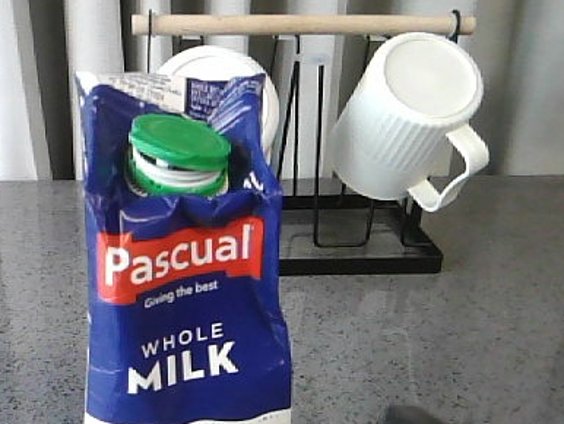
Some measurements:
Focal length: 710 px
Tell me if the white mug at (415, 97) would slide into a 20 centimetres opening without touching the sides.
Yes
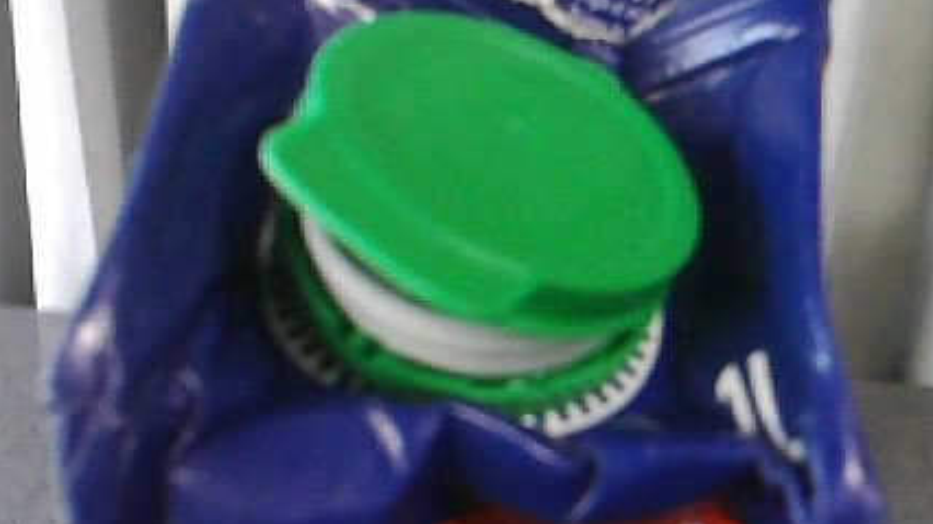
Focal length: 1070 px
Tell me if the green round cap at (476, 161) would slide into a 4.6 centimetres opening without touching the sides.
Yes
